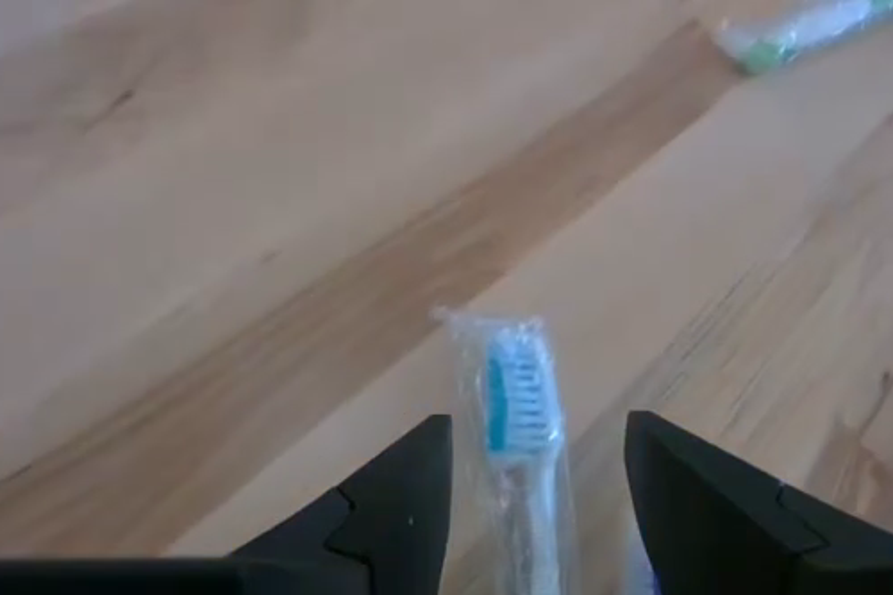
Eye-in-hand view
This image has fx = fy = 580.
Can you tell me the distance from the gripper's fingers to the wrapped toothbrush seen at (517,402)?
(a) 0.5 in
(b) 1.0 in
b
